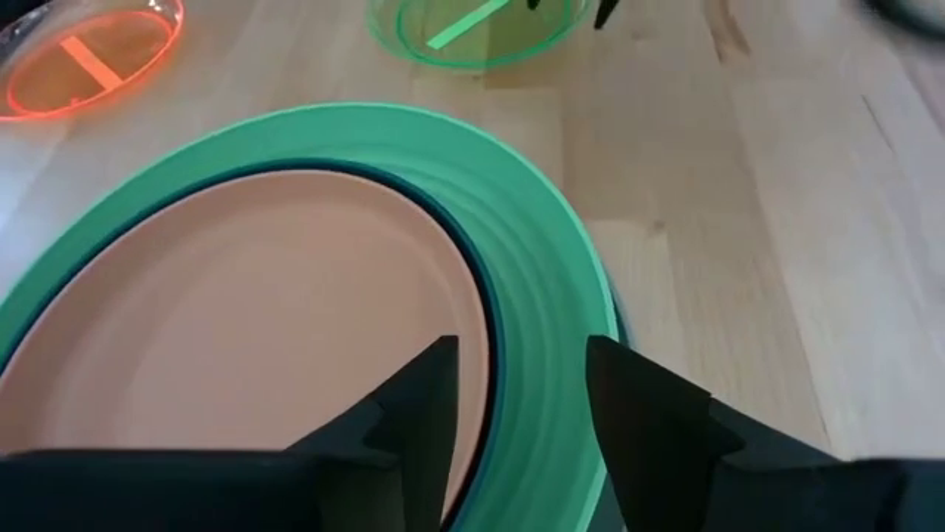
(1) Advance the TCP 12 mm along its approach direction: would it remain short of the green plate seen at x=539, y=475?
Solution: yep
(2) by how far is the green plate seen at x=539, y=475 above or below the gripper axis in the wrist cam image
Solution: down: 59 mm
(3) Please say whether the green plate seen at x=539, y=475 lies to the right of the robot's hand.
Solution: yep
